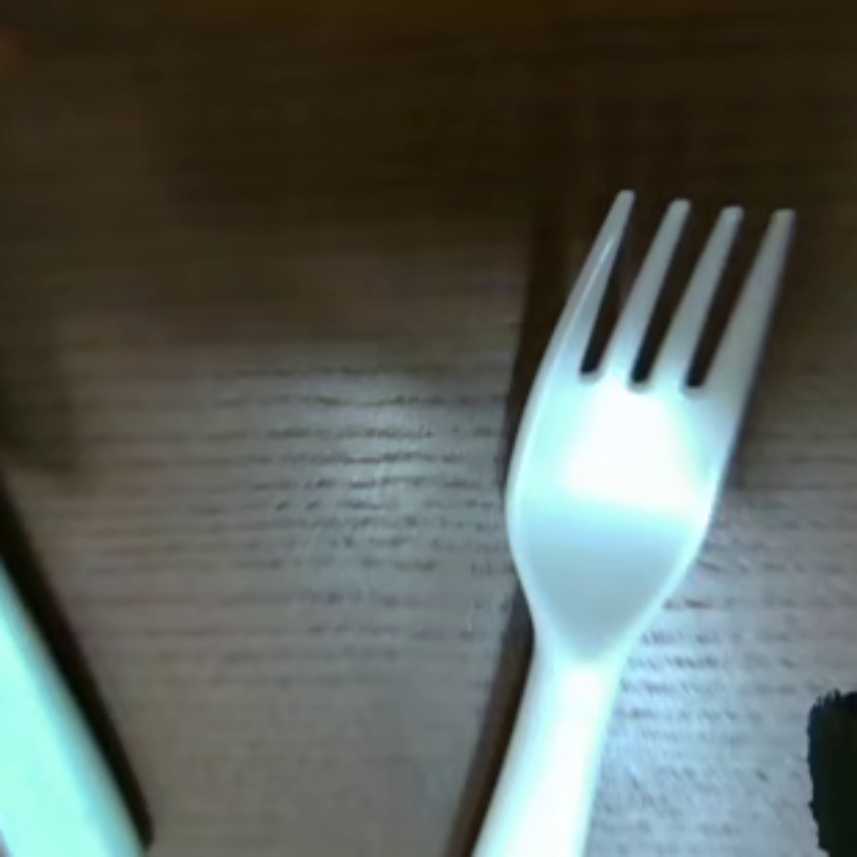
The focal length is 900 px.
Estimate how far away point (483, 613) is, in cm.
12.4
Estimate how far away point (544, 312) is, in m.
0.106
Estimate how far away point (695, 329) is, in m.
0.104
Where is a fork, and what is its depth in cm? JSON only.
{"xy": [626, 439], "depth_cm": 10.8}
